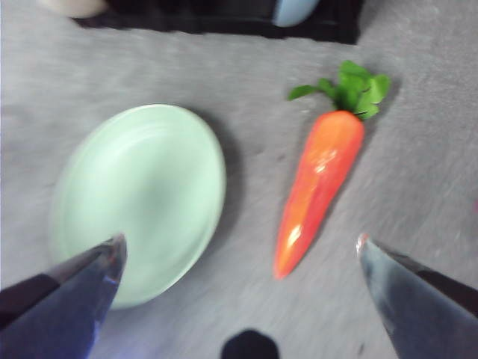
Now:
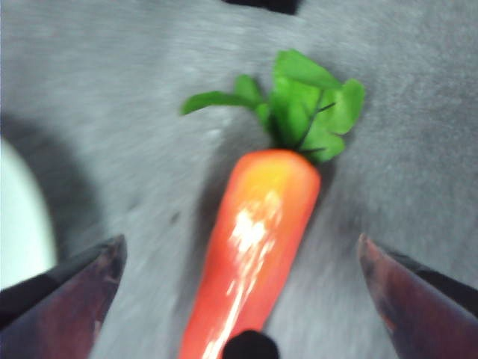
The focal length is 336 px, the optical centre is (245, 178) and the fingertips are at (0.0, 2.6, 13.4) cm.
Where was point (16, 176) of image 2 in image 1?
[204, 129]
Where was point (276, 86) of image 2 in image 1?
[341, 81]
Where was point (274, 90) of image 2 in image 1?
[339, 83]
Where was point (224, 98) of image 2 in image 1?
[310, 89]
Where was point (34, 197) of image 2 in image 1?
[214, 141]
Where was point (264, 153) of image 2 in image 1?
[330, 114]
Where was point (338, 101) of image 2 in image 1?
[373, 85]
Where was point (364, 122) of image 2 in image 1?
[394, 101]
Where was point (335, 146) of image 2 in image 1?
[372, 110]
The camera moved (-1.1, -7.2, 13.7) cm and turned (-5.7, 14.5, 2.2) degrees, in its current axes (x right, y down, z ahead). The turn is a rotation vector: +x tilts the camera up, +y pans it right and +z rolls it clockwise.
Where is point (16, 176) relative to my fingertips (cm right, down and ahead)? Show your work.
Match in image 1: (204, 129)
Lens distortion: small
Corrected for the turn = (204, 129) rotated by (5.7, -14.5, -2.2) degrees = (108, 93)
Disparity in x = 108 − 16 = 92 px
Pixels from centre = 108 − 245 = -137 px
Depth = (focal length × move right − pixels from centre × move ahead) ÷ disparity = (336 × (-1.1) − (-137) × 13.7) ÷ 92 = (-369.6 − (-1876.9)) ÷ 92 = 1507.3 ÷ 92 = 16.4 cm
Right of the camera = (x − centre x) × depth ÷ focal length = (16 − 245) × 16.4 ÷ 336 = -11.2 cm
Down from the camera = (y − centre y) × depth ÷ focal length = (176 − 178) × 16.4 ÷ 336 = -0.1 cm
Offset = (right, down, depth) − fingertips = (-11.2, -0.1, 16.4) − (0.0, 2.6, 13.4) = (-11.2, -2.7, 3.0) cm
Between the fingers? no
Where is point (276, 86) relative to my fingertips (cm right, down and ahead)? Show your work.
Match in image 1: (341, 81)
Lens distortion: small
Corrected for the turn = (341, 81) rotated by (5.7, -14.5, -2.2) degrees = (251, 46)
Disparity in y = 46 − 86 = -40 px
Pixels from centre = 46 − 178 = -132 px
Depth = (focal length × move down − pixels from centre × move ahead) ÷ disparity = (336 × (-7.2) − (-132) × 13.7) ÷ (-40) = (-2419.2 − (-1808.4)) ÷ (-40) = -610.8 ÷ (-40) = 15.3 cm
Right of the camera = (x − centre x) × depth ÷ focal length = (276 − 245) × 15.3 ÷ 336 = 1.4 cm
Down from the camera = (y − centre y) × depth ÷ focal length = (86 − 178) × 15.3 ÷ 336 = -4.2 cm
Offset = (right, down, depth) − fingertips = (1.4, -4.2, 15.3) − (0.0, 2.6, 13.4) = (1.4, -6.8, 1.9) cm
Between the fingers? no
